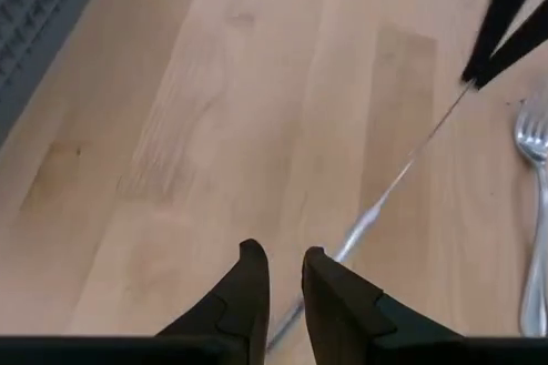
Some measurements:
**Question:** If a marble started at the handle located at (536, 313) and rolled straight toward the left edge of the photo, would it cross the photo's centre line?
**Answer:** yes

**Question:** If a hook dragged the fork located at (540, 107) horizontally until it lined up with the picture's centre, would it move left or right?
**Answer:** left

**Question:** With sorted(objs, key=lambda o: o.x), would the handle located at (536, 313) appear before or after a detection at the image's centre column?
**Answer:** after

